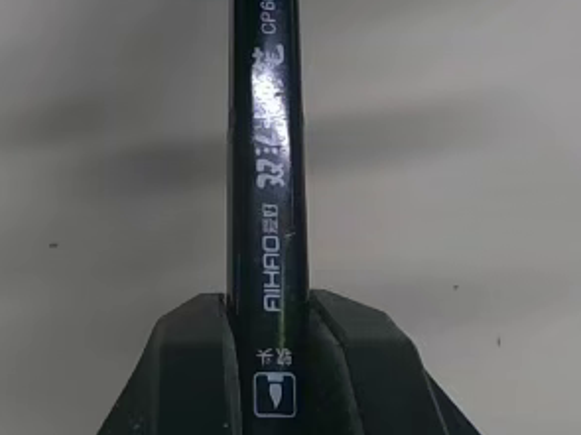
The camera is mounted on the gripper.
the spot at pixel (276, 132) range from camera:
101 mm
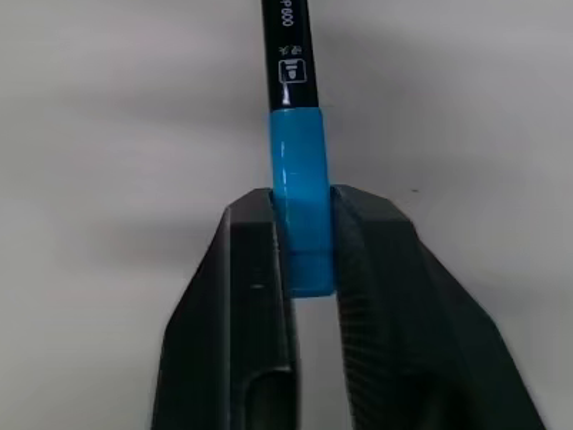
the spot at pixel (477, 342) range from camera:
69 mm
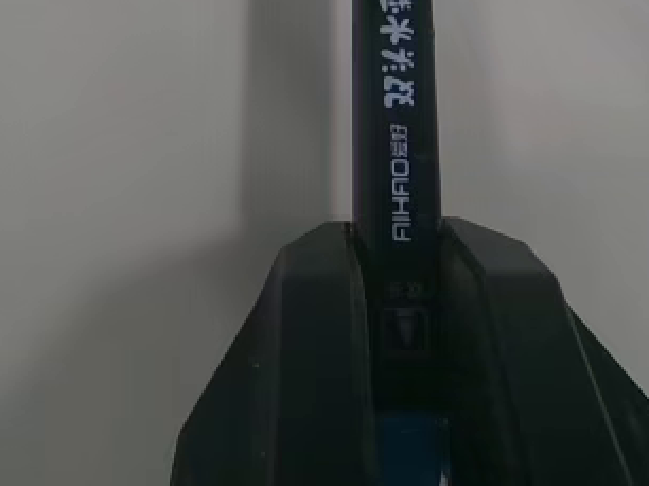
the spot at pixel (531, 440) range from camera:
64 mm
